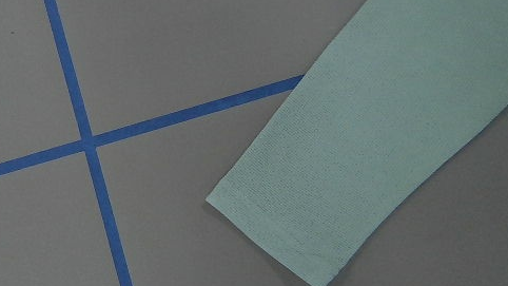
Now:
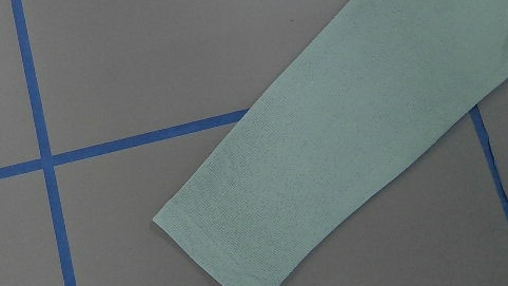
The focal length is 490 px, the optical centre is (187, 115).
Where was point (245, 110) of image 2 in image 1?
[299, 76]
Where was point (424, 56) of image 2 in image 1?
[495, 7]
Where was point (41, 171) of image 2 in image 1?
[83, 153]
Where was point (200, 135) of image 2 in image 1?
[252, 106]
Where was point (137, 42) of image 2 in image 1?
[177, 8]
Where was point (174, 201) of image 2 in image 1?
[227, 178]
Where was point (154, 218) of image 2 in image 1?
[207, 198]
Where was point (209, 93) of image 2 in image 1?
[258, 60]
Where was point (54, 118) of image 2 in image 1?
[92, 96]
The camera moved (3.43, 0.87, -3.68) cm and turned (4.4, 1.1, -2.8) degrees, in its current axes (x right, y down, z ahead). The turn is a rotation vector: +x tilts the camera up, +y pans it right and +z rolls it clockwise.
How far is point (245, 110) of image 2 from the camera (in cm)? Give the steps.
Match in image 1: (299, 76)
Lens distortion: small
Corrected for the turn = (299, 76) rotated by (-4.4, -1.1, 2.8) degrees = (290, 119)
Shift in x = 290 − 245 = 45 px
Pixels from centre = 290 − 187 = 103 px
Depth = (focal length × move right − pixels from centre × move ahead) / shift = (490 × 3.43 − 103 × (-3.68)) / 45 = (1680.7 − (-379.04)) / 45 = 2059.74 / 45 = 45.8 cm
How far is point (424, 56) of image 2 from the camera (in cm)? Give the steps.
Match in image 1: (495, 7)
Lens distortion: small
Corrected for the turn = (495, 7) rotated by (-4.4, -1.1, 2.8) degrees = (482, 61)
Shift in x = 482 − 424 = 58 px
Pixels from centre = 482 − 187 = 295 px
Depth = (focal length × move right − pixels from centre × move ahead) / shift = (490 × 3.43 − 295 × (-3.68)) / 58 = (1680.7 − (-1085.6)) / 58 = 2766.3 / 58 = 47.7 cm
